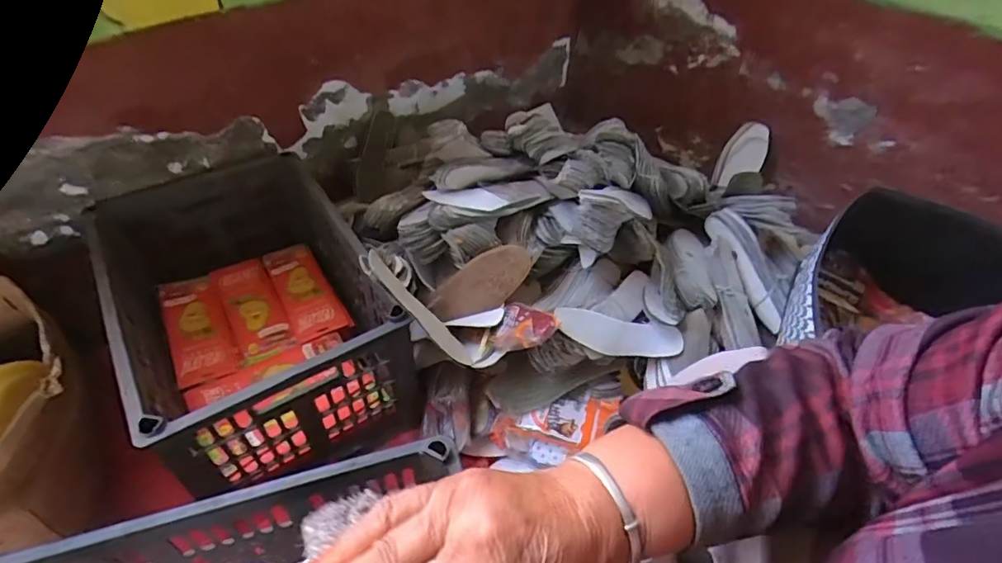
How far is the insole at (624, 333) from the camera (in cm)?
77.2
